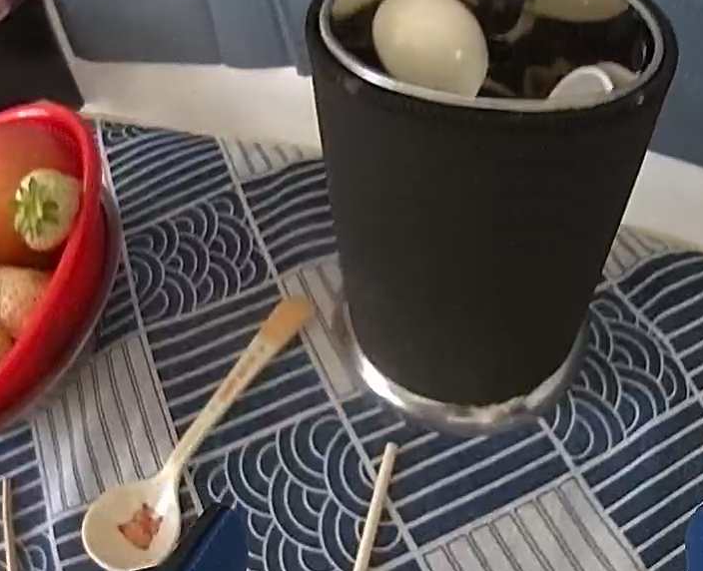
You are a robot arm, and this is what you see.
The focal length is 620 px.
The camera depth at point (313, 442) is 25.9 cm.
Measured from the camera, the closer of point (565, 93) and point (213, 71) is point (565, 93).
From the viewpoint of this photo, point (178, 353) is 29.2 cm away.
As the crow flies, point (565, 93) to point (213, 71) is 30.8 cm.
From the viewpoint of this photo, point (529, 341) is 21.6 cm away.
